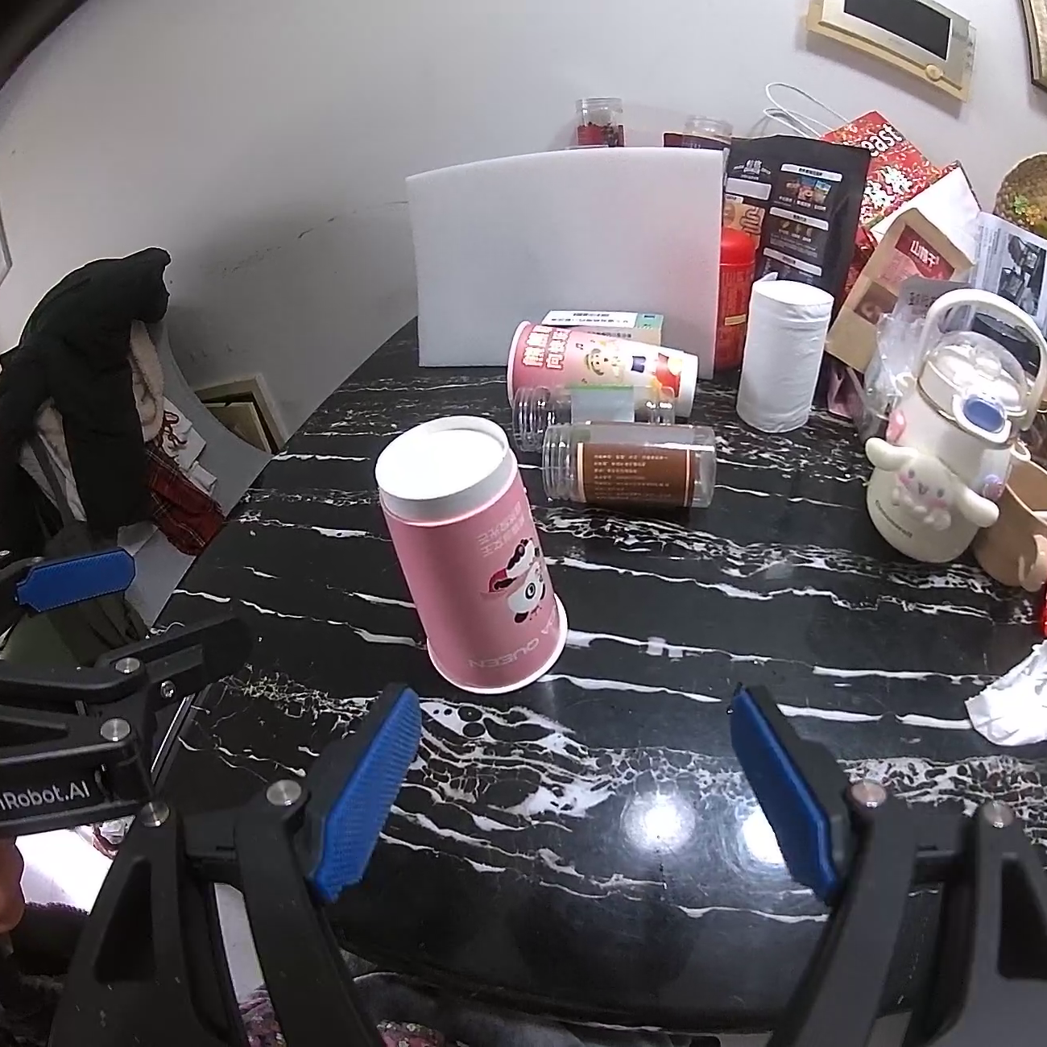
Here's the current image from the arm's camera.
> The cup near (454, 503) — how wide is it in reality?
Approx. 6.6 centimetres
> For the cup near (454, 503) and the white roll near (789, 314), which is farther from the camera?
The white roll
